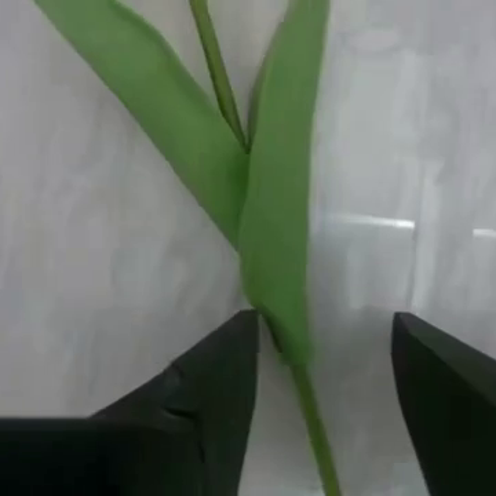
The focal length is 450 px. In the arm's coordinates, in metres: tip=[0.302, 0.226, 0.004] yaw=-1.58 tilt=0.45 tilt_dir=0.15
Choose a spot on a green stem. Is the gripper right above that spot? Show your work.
Green stem: pixel (313, 422)
Going straight down, the gripper lands at: (329, 325)
Offset right in the image: about -0.004 m
Offset up in the image: about -0.024 m
Image right, in the arm's axes = (cos(yaw), sin(yaw)) = (cos(-1.58), sin(-1.58)) = (-0.009, -1.000)
Image up, in the arm's axes = (-sin(yaw), cos(yaw)) = (1.000, -0.009)
Move = offset right * image right + offset up * image up = -0.004 * (-0.009, -1.000) + (-0.024) * (1.000, -0.009) = (-0.024, 0.004) m
New position = tip + move = (0.302, 0.226) + (-0.024, 0.004) = (0.278, 0.230) m
Distance to move = sqrt((-0.024)^2 + 0.004^2) = 0.024 m
Lined up (within 0.02 m)? 0.024 >= 0.02, so no
